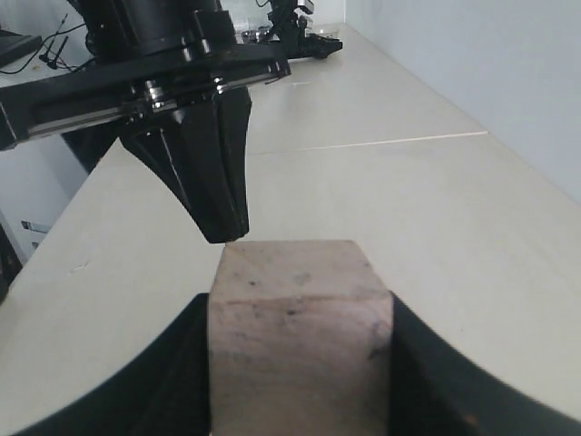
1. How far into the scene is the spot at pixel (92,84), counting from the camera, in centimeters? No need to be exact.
The spot at pixel (92,84) sits about 19 centimeters away.
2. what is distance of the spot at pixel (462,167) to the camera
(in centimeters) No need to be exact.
It's 69 centimeters away.
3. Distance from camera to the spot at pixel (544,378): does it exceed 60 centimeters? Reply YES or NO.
NO
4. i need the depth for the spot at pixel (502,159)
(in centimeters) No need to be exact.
71 centimeters, roughly.
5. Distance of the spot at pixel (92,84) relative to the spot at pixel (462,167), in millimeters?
Just about 613 millimeters.
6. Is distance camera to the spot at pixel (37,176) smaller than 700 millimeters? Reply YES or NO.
NO
